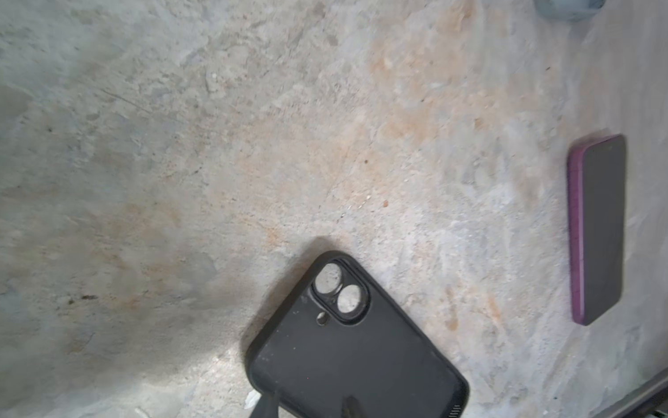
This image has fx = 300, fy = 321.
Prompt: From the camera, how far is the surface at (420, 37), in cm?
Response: 18

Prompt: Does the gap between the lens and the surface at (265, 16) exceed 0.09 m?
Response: Yes.

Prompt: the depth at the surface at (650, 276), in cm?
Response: 35

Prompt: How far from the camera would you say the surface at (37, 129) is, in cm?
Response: 10

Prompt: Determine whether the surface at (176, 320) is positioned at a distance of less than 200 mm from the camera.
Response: Yes.

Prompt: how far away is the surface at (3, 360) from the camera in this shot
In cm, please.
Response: 9

